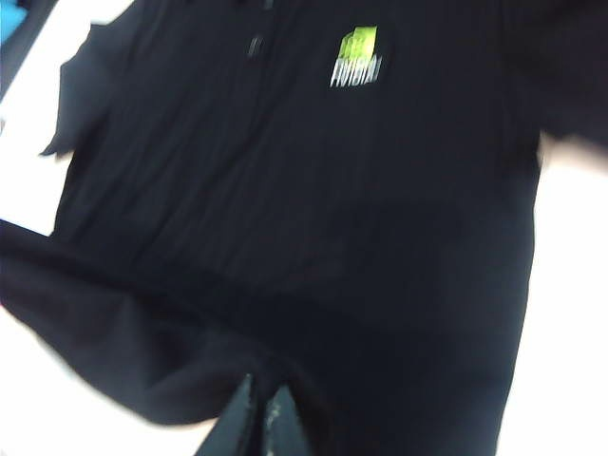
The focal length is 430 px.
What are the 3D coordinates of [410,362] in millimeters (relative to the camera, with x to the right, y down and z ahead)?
(60, 81, 257)

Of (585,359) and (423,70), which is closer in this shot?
(585,359)

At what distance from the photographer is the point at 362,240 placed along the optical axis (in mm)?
296

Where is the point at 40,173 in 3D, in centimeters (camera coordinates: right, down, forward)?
(-35.2, -7.0, 56.7)

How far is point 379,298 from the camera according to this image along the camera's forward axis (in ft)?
0.910

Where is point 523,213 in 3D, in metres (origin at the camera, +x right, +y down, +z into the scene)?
(0.131, -0.008, 0.265)

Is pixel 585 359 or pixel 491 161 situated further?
pixel 491 161

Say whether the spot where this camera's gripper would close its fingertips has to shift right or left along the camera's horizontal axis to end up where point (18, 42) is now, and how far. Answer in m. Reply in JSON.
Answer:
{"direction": "left", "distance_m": 0.482}

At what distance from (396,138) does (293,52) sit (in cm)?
14.1

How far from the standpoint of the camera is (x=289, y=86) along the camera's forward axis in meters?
0.375

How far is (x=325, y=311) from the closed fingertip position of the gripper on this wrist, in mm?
196

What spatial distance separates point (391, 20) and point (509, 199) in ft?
0.568

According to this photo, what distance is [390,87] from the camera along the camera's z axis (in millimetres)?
326

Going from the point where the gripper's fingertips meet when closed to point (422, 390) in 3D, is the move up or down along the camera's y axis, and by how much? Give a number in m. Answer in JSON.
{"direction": "down", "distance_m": 0.058}

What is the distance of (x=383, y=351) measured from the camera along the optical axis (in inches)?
10.44

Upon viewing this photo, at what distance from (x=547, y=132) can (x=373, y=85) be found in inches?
5.01

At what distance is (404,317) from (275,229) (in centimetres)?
12.0

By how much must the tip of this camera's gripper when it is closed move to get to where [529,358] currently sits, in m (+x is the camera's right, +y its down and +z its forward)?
(0.131, 0.036, 0.146)

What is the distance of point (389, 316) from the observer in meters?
0.272

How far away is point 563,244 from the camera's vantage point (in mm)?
249

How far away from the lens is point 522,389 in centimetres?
23.8

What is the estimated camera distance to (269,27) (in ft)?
1.340

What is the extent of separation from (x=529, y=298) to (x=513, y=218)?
0.049 metres

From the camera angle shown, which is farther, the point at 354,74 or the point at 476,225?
the point at 354,74

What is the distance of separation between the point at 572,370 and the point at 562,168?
117mm
